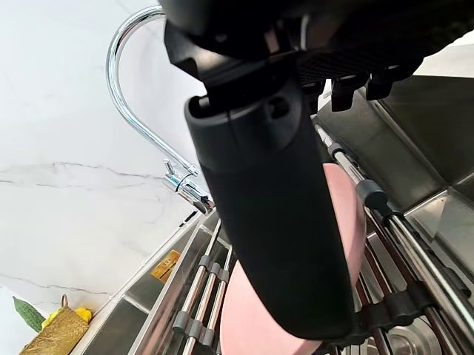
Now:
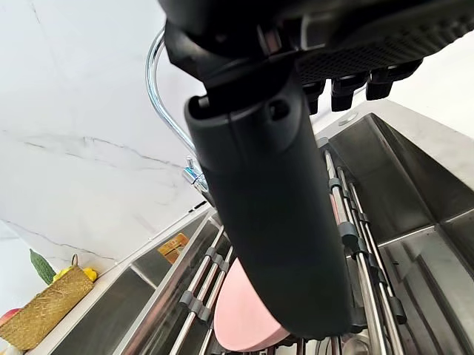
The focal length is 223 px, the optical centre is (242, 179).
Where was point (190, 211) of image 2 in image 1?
[181, 225]
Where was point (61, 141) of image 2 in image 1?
[29, 172]
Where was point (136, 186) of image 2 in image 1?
[119, 208]
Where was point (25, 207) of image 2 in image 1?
[2, 251]
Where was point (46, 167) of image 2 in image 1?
[17, 203]
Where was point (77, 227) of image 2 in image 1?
[61, 264]
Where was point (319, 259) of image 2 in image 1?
on the gripper
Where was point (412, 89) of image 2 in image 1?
hidden
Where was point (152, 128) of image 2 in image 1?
[125, 141]
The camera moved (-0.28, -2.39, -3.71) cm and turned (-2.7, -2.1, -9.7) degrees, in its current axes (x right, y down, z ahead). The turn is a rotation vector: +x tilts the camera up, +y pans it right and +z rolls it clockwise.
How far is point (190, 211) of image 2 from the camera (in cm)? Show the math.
In image 1: (181, 225)
Lens distortion: small
With the camera's turn undone = (181, 225) rotated by (2.7, 2.1, 9.7) degrees = (184, 204)
Disparity in y = 204 - 211 = -7 px, too small to triangulate
Depth by eye ≈ 55.5 cm
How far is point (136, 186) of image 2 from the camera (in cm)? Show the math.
In image 1: (119, 208)
Lens distortion: small
With the camera's turn undone = (119, 208) rotated by (2.7, 2.1, 9.7) degrees = (128, 177)
Disparity in y = 177 - 186 = -9 px, too small to triangulate
Depth by eye ≈ 56.4 cm
